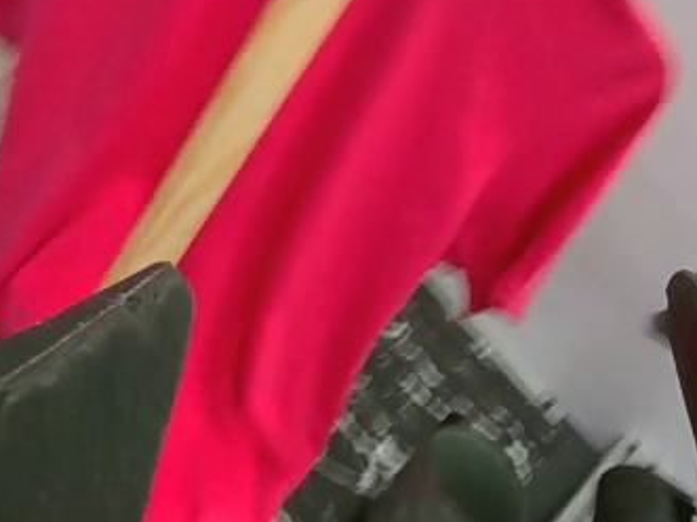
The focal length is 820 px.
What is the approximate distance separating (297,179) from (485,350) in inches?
17.30

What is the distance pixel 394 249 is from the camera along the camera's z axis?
0.528 metres

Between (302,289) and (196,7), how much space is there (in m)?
0.186

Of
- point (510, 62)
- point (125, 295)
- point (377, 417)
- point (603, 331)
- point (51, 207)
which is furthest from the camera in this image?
point (603, 331)

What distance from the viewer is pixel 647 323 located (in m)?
0.878

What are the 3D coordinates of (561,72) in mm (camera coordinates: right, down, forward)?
(127, -112, 472)

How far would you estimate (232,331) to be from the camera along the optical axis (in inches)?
21.87

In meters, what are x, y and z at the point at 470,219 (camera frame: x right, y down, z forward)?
(0.080, -0.027, 0.533)

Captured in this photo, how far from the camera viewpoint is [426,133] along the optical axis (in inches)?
19.48

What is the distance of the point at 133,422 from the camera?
126mm

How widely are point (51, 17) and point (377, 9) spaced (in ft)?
0.628

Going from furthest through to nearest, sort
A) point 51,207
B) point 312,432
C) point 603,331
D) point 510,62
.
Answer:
point 603,331
point 312,432
point 51,207
point 510,62

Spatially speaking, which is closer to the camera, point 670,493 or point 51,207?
point 51,207

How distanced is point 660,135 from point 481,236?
38.8cm

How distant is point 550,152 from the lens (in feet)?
1.635

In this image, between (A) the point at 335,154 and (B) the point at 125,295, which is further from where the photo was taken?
(A) the point at 335,154

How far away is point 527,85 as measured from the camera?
0.478 m

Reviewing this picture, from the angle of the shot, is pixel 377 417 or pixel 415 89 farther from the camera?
pixel 377 417

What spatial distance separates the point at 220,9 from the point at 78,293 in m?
0.197

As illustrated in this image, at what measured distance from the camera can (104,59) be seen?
1.606ft

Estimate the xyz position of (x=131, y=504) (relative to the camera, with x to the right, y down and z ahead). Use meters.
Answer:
(-0.031, 0.035, 0.128)

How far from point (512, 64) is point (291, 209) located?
6.46 inches

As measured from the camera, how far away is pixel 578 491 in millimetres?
812
